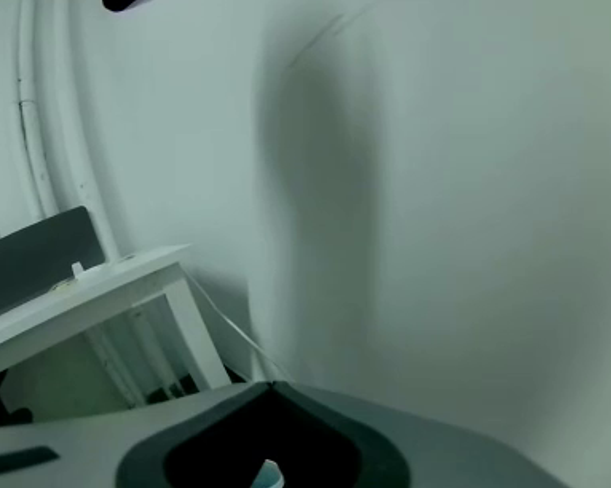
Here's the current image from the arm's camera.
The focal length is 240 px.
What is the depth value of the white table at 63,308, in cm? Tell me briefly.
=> Its depth is about 27.6 cm.
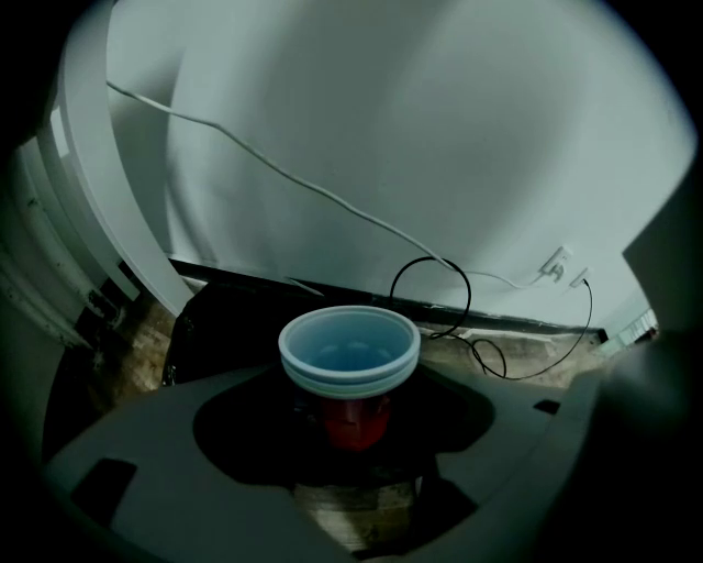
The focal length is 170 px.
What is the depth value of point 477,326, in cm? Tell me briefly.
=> Its depth is about 54.0 cm.
